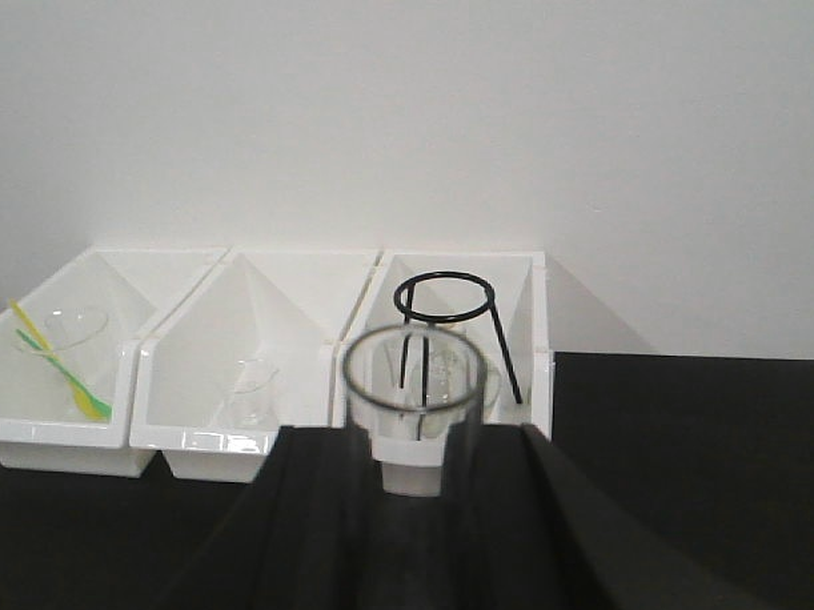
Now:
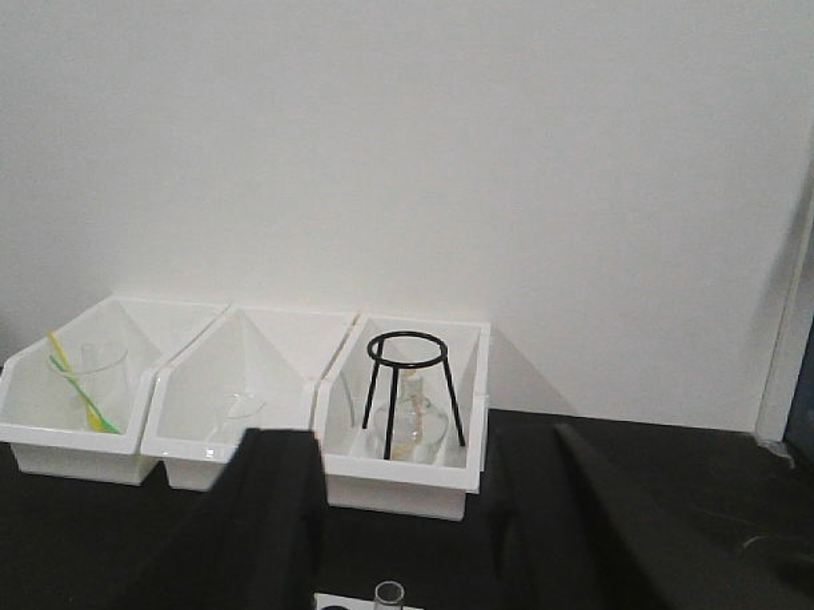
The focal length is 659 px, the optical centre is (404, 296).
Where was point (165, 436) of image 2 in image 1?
[158, 423]
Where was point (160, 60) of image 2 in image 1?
out of view
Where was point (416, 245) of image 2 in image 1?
[447, 161]
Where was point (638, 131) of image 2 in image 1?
out of view
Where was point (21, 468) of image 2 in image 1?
[3, 463]
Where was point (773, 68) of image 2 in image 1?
out of view
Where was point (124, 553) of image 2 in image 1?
[121, 569]
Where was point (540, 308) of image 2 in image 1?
[607, 228]
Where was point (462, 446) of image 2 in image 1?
[520, 404]
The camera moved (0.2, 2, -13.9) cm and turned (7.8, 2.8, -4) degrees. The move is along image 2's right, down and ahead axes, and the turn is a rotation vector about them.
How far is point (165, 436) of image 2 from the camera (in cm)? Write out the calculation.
In image 1: (158, 423)
Lens distortion: small
With the camera's turn undone = (158, 423) rotated by (-7.8, -2.8, 4) degrees = (99, 503)
Parallax in y = 503 - 436 = 67 px
Pixels from centre = 503 - 296 = 207 px
Depth = (focal length * move down - pixels from centre * move ahead) / parallax = (659 * 2 - 207 * (-13.9)) / 67 = (1318 - (-2877.3)) / 67 = 4195.3 / 67 = 62.6 cm
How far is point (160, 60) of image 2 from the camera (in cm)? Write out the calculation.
In image 1: out of view, so can't triangulate
Depth by eye ≈ 72.1 cm
